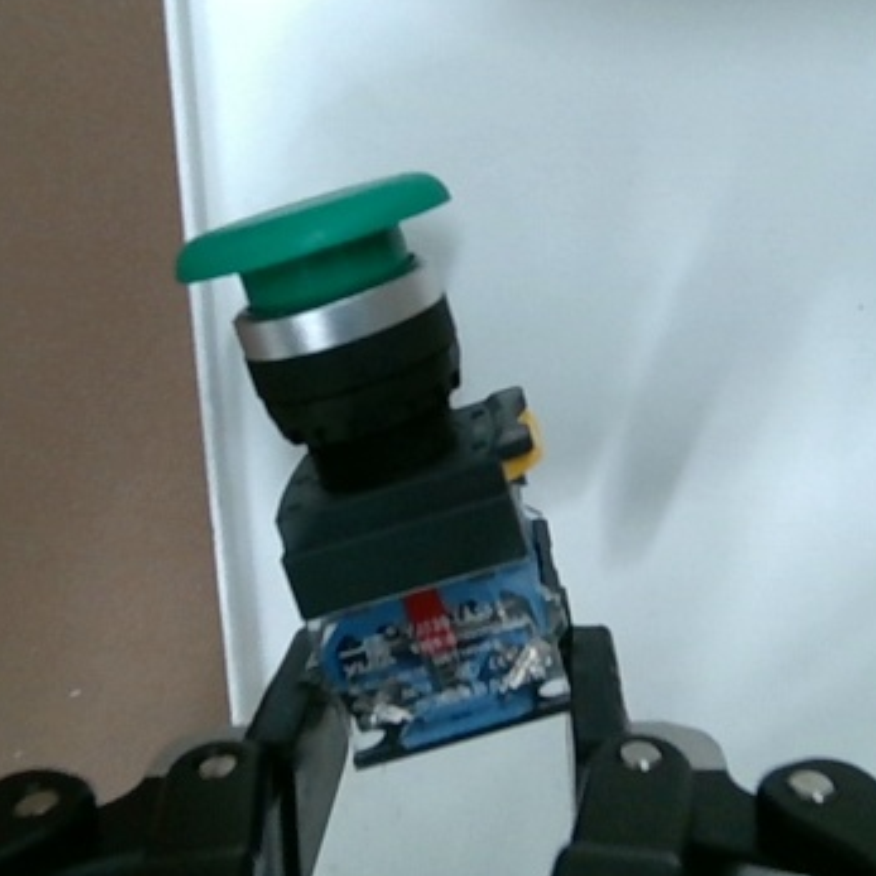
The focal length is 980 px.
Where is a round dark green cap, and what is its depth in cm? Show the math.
Pixel: (311, 253)
Opposite edges: (302, 203), (334, 298)
Span in the image = sqrt((334 - 302)^2 + (298 - 203)^2) = 100 px
Actual span: about 1.4 cm
Depth = focal length * actual span / span in the image = 980 * 1.4 / 100 = 13.7 cm
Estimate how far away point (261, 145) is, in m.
0.233
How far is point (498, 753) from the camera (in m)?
0.279
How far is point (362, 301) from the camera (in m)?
0.134
